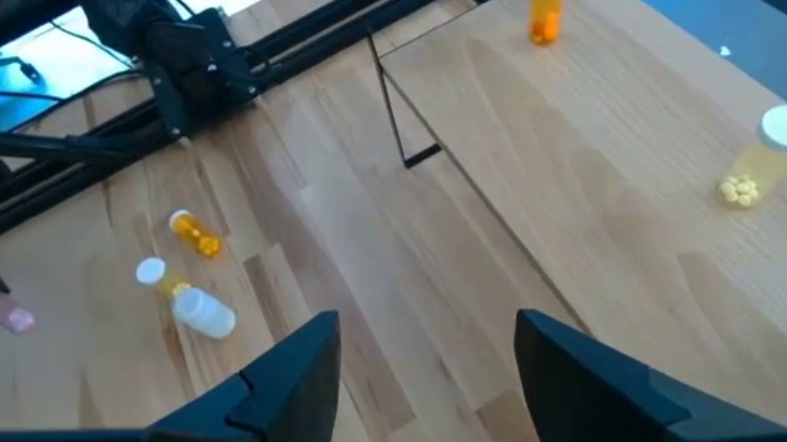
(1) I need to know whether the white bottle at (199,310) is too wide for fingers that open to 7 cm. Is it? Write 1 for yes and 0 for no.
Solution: 0
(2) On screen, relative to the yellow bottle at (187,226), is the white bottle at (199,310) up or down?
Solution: Down
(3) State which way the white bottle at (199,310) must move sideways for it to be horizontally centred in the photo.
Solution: Right
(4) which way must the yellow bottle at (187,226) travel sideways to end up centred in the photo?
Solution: Right
